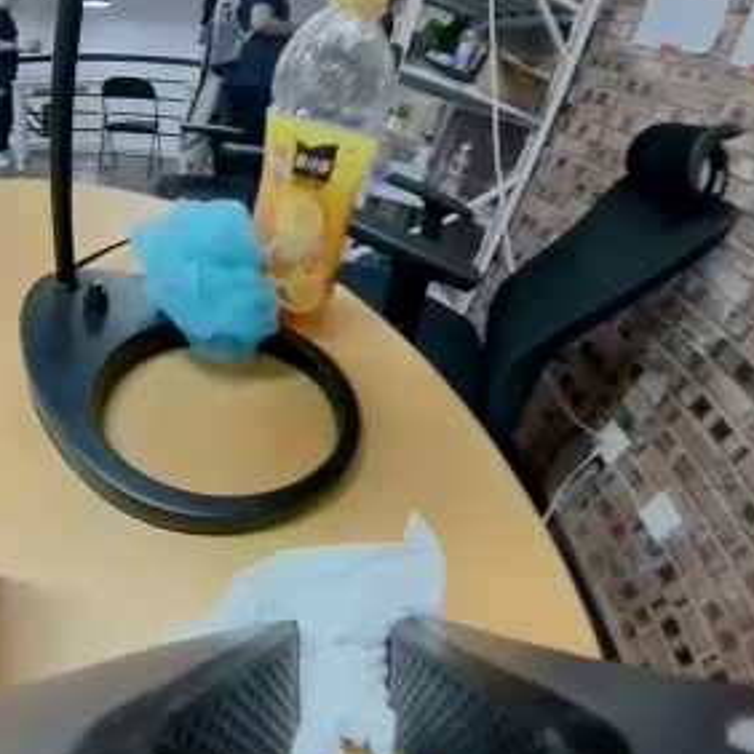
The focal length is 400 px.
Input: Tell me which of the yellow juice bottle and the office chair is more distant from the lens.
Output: The office chair is farther.
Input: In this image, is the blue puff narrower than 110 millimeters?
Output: Yes
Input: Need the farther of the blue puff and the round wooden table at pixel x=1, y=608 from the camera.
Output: The blue puff is more distant.
